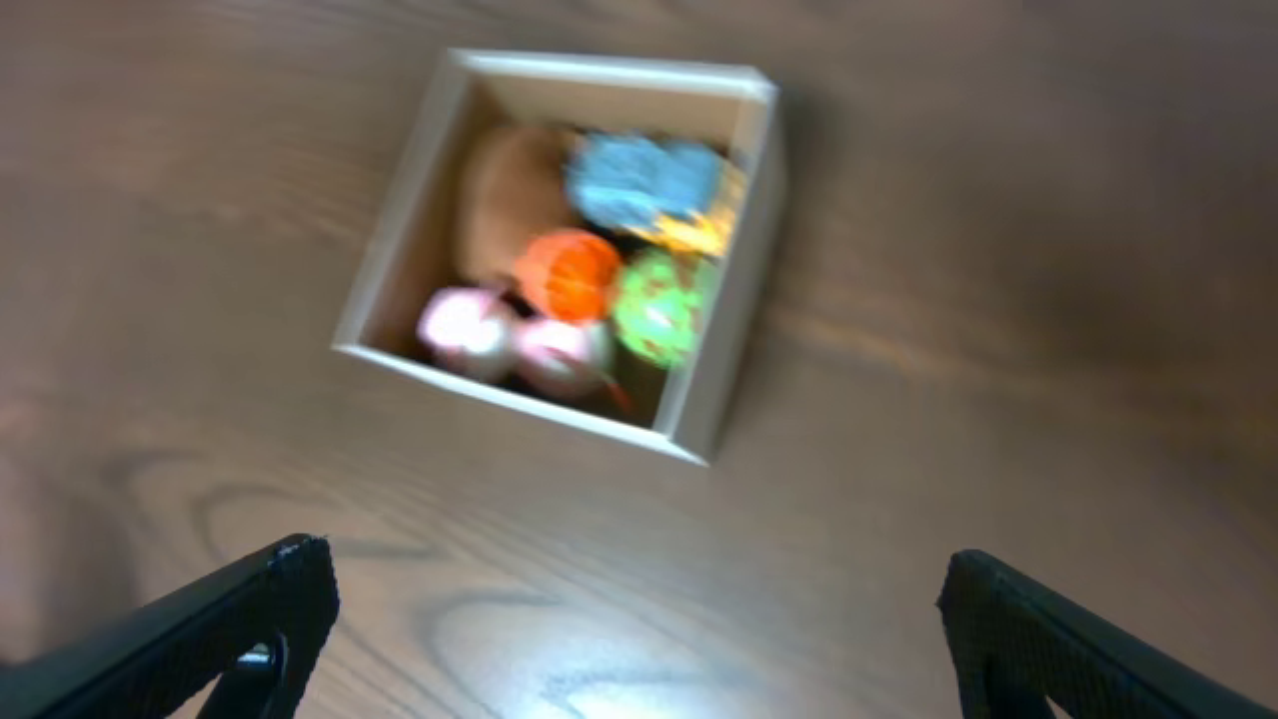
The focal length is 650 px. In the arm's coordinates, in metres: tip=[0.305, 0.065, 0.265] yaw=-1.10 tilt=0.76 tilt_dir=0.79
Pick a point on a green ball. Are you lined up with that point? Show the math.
Green ball: at (659, 312)
Going straight down, the gripper lands at: (783, 562)
Error right in the image ≈ -0.051 m
Error up in the image ≈ 0.126 m
Image right, in the arm's axes = (cos(yaw), sin(yaw)) = (cos(-1.10), sin(-1.10)) = (0.454, -0.891)
Image up, in the arm's axes = (-sin(yaw), cos(yaw)) = (0.891, 0.454)
Move = error right * image right + error up * image up = -0.051 * (0.454, -0.891) + 0.126 * (0.891, 0.454) = (0.089, 0.103) m
Goal = tip + move = (0.305, 0.065) + (0.089, 0.103) = (0.394, 0.168) m
Distance to move = sqrt(0.089^2 + 0.103^2) = 0.136 m
Lined up (within 0.02 m)? 0.136 >= 0.02, so no
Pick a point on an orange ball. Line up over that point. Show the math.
Orange ball: at (570, 262)
Going straight down, the gripper lands at: (783, 562)
Error right in the image ≈ -0.096 m
Error up in the image ≈ 0.153 m
Image right, in the arm's axes = (cos(yaw), sin(yaw)) = (cos(-1.10), sin(-1.10)) = (0.454, -0.891)
Image up, in the arm's axes = (-sin(yaw), cos(yaw)) = (0.891, 0.454)
Move = error right * image right + error up * image up = -0.096 * (0.454, -0.891) + 0.153 * (0.891, 0.454) = (0.093, 0.155) m
Goal = tip + move = (0.305, 0.065) + (0.093, 0.155) = (0.398, 0.220) m
Distance to move = sqrt(0.093^2 + 0.155^2) = 0.181 m
Lined up before the move (within 0.02 m)? 0.181 >= 0.02, so no
